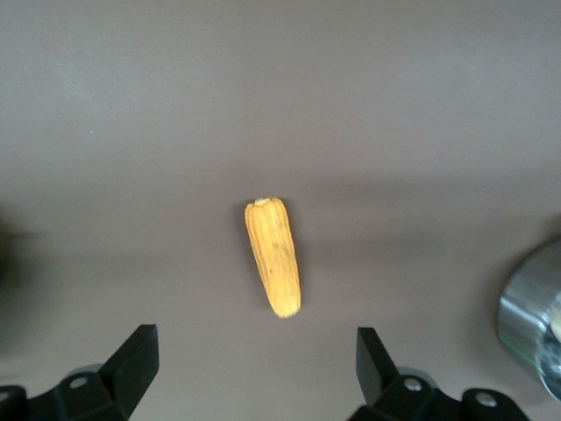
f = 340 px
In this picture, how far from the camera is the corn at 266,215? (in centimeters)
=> 39.6 cm.
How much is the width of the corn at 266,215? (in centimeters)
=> 4.8 cm.
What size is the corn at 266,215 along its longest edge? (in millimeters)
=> 157 mm.
